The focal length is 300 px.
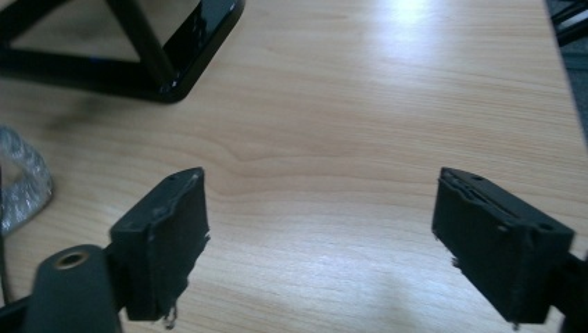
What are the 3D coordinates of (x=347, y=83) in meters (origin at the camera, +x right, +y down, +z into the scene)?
(0.038, -0.058, 0.215)

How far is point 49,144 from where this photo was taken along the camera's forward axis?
0.216 meters

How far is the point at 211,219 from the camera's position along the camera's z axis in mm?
168

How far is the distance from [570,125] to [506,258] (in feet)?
0.547

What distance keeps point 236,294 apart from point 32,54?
11.26 inches

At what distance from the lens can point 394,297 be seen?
138 millimetres

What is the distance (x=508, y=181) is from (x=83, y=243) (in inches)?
9.35

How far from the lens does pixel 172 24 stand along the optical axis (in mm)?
282

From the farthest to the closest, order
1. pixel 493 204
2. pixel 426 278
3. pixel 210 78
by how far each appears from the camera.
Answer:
pixel 210 78 → pixel 426 278 → pixel 493 204

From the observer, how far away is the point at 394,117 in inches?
7.64

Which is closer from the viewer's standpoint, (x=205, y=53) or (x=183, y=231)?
(x=183, y=231)

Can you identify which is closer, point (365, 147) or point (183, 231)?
point (183, 231)

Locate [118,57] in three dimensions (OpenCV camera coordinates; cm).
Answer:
(-15.6, -9.7, 26.7)

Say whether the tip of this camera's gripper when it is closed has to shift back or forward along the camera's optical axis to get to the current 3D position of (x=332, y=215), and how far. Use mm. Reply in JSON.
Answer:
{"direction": "forward", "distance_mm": 50}

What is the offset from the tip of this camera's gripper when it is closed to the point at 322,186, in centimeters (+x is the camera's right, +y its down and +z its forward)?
(0.8, 0.5, 6.0)

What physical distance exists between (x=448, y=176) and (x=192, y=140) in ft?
0.531

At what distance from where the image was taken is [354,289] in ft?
0.463

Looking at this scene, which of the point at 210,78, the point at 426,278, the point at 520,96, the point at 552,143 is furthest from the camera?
the point at 210,78

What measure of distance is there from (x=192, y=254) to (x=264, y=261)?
0.075 meters

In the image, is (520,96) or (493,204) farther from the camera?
(520,96)

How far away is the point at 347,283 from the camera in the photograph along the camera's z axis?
0.143 metres

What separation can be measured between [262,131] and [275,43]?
3.67 inches

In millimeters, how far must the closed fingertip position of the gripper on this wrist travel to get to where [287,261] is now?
58

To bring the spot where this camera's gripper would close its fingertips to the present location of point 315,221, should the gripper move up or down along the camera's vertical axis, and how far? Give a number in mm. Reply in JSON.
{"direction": "down", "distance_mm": 23}

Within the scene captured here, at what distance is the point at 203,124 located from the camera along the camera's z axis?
0.209 metres

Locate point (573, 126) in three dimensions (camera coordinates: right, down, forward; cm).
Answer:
(16.4, -2.3, 17.6)

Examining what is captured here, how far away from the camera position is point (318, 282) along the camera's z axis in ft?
0.475
